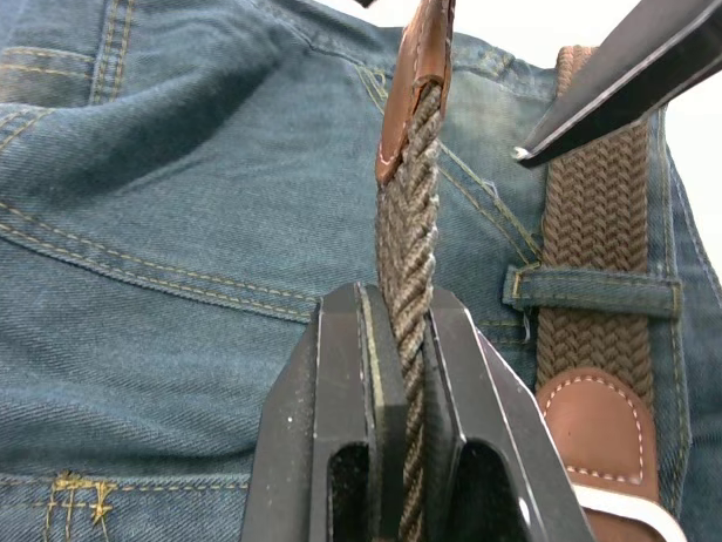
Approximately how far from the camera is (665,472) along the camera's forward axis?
0.145m

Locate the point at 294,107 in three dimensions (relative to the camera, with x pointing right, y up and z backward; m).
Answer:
(-0.032, 0.079, -0.220)

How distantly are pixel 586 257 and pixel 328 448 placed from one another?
0.128 metres

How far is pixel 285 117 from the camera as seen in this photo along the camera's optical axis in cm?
21.6

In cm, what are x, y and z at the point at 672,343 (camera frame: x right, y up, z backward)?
(11.0, -2.6, -16.0)

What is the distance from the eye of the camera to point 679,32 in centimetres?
7.3

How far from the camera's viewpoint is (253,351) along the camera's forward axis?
152 mm

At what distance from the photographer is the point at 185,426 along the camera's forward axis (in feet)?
0.447

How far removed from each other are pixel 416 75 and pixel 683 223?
0.179m

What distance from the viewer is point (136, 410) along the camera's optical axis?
0.449 feet

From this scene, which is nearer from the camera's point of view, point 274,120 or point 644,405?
point 644,405

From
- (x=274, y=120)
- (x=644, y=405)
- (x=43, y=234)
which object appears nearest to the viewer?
(x=644, y=405)

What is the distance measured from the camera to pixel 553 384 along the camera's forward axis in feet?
0.440

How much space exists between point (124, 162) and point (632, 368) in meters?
0.190

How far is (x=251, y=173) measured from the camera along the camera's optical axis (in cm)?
19.5

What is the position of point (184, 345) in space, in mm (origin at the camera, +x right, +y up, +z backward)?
(-58, -24, -151)

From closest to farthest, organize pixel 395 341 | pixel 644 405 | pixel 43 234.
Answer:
1. pixel 395 341
2. pixel 644 405
3. pixel 43 234

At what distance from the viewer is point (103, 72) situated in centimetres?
19.5

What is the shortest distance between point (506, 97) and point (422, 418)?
18.3 cm

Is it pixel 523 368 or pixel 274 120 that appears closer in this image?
pixel 523 368

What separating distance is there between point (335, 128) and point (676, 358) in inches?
6.57

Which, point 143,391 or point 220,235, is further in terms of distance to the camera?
point 220,235

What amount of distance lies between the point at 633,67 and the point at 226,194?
150 mm
